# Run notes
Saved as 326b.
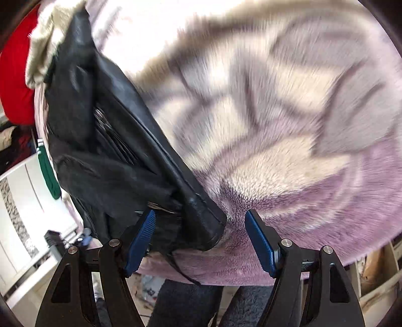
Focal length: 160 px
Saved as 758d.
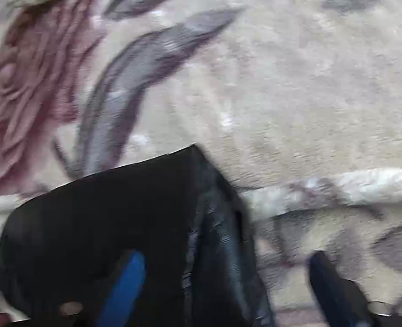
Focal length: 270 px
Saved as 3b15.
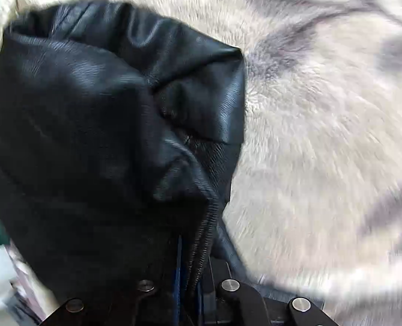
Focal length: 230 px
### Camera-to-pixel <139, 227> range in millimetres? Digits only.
143

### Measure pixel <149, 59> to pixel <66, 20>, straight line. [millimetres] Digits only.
118

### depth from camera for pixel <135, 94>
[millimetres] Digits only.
146

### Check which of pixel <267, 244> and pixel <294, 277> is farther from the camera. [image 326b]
pixel <267, 244>

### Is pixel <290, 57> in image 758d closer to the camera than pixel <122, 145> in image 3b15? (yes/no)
No

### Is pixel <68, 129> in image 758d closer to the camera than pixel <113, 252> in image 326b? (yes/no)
No

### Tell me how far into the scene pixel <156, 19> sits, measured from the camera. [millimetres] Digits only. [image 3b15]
187

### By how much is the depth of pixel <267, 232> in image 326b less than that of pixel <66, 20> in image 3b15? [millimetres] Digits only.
95

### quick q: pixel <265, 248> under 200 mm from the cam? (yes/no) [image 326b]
Yes

